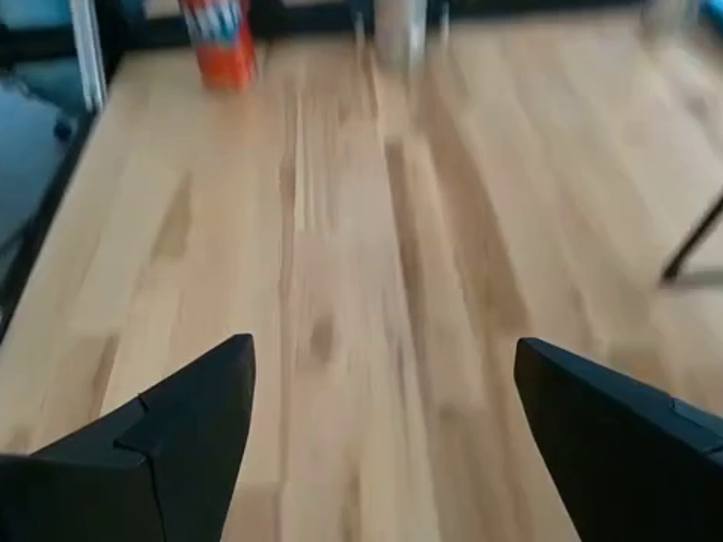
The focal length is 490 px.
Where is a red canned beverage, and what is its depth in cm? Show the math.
Pixel: (229, 60)
Edges: (194, 46), (251, 39)
Size in the image = √((251 − 194)² + (46 − 39)²) = 57 px
Physical size ≈ 6.1 cm
Distance from the camera = focal length × physical size / size in the image = 490 × 6.1 / 57 = 52.4 cm
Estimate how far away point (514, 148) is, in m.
0.477
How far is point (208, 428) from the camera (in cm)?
7.7
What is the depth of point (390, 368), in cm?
34.5
